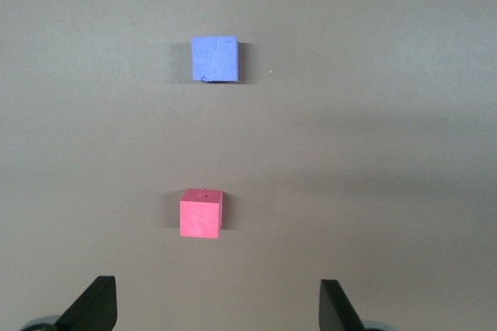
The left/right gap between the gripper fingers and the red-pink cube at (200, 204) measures 5 centimeters to the left.
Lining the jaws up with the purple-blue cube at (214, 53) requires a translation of 3 centimeters to the left and 19 centimeters up.
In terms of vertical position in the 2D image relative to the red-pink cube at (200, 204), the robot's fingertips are further down.
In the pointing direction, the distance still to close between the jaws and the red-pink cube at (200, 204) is 36 centimeters.
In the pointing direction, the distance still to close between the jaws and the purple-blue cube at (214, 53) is 33 centimeters.
